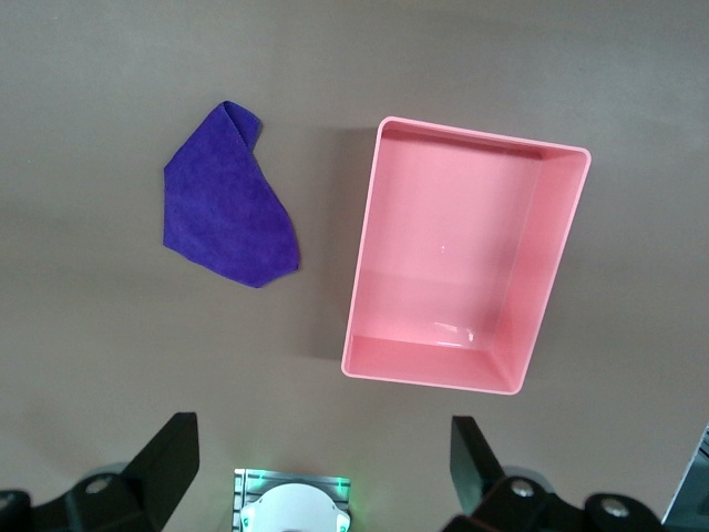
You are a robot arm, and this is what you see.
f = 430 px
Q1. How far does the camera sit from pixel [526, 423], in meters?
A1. 0.704 m

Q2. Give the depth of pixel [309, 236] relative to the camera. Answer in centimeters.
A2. 59.7 cm

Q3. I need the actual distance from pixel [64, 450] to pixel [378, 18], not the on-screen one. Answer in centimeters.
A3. 81.2 cm

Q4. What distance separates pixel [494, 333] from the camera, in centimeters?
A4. 64.7 cm

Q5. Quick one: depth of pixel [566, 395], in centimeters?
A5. 68.7 cm

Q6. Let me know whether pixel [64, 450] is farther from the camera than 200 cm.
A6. no

